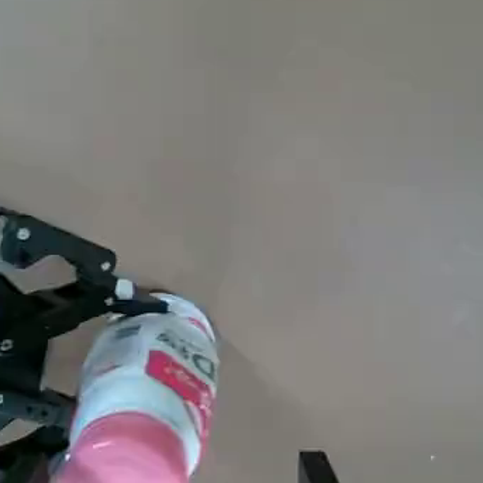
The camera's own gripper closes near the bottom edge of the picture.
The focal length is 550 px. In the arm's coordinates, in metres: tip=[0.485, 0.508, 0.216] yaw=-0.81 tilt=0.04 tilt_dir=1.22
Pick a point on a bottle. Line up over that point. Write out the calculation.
Bottle: pixel (138, 437)
Where the gripper would land: (177, 464)
Gap right in the picture ≈ -0.012 m
Gap up in the picture ≈ 0.008 m
Picture right, in the arm's axes = (cos(yaw), sin(yaw)) = (cos(-0.81), sin(-0.81)) = (0.689, -0.724)
Picture up, in the arm's axes = (-sin(yaw), cos(yaw)) = (0.724, 0.689)
Move = gap right × picture right + gap up × picture up = -0.012 × (0.689, -0.724) + 0.008 × (0.724, 0.689) = (-0.002, 0.014) m
New position = tip + move = (0.485, 0.508) + (-0.002, 0.014) = (0.483, 0.522) m
Length of the move = √((-0.002)² + 0.014²) = 0.014 m
Lined up before moving (within 0.02 m)? 0.014 < 0.02, so yes
